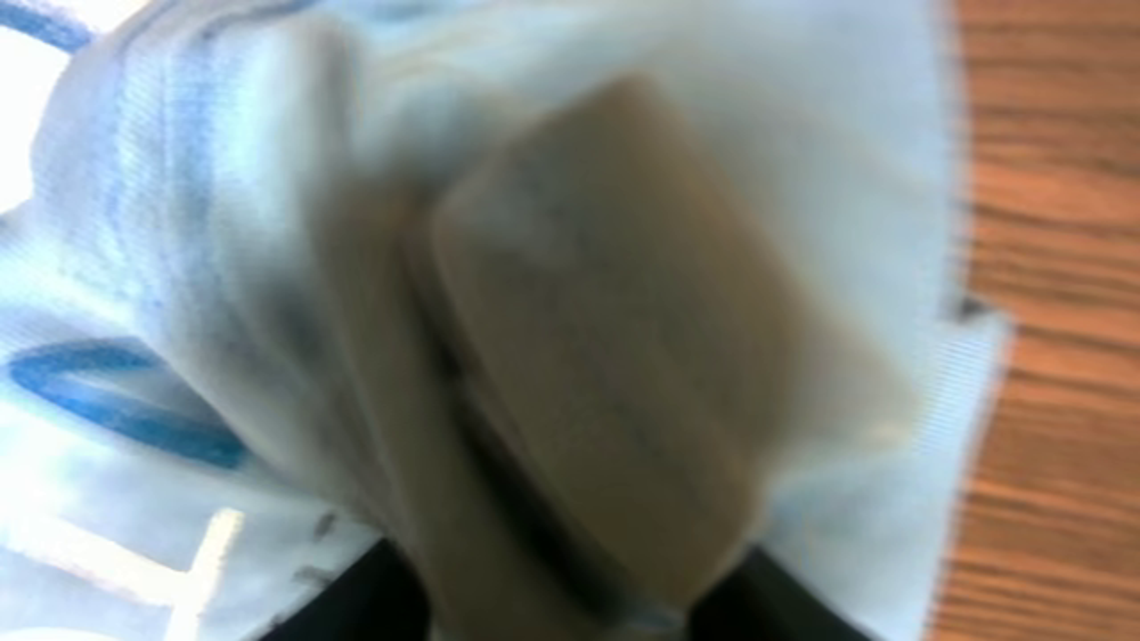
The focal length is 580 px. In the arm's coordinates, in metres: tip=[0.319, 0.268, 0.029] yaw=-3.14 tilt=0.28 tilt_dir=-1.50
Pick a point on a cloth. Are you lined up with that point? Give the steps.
Cloth: at (196, 150)
Going straight down, the gripper lands at: (563, 530)
Error right in the image: about -0.061 m
Error up in the image: about 0.061 m
Image right, in the arm's axes = (cos(yaw), sin(yaw)) = (cos(-3.14), sin(-3.14)) = (-1.000, -0.002)
Image up, in the arm's axes = (-sin(yaw), cos(yaw)) = (0.002, -1.000)
Move = error right * image right + error up * image up = -0.061 * (-1.000, -0.002) + 0.061 * (0.002, -1.000) = (0.061, -0.061) m
New position = tip + move = (0.319, 0.268) + (0.061, -0.061) = (0.380, 0.207) m
Length of the move = sqrt(0.061^2 + (-0.061)^2) = 0.086 m
Lined up (within 0.02 m)? 0.086 >= 0.02, so no
